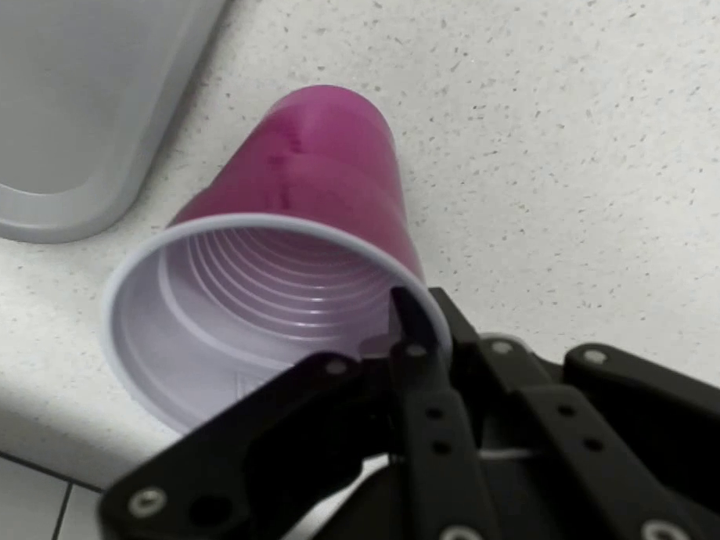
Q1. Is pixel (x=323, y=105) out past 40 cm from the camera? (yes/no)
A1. no

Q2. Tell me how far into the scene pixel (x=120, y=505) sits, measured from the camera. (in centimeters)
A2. 8.1 cm

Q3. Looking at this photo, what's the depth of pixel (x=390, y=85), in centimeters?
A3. 26.5 cm

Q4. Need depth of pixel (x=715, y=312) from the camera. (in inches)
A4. 15.3 in

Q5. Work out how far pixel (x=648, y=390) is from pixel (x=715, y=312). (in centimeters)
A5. 32.6 cm

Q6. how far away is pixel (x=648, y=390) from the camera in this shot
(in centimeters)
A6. 11.5 cm

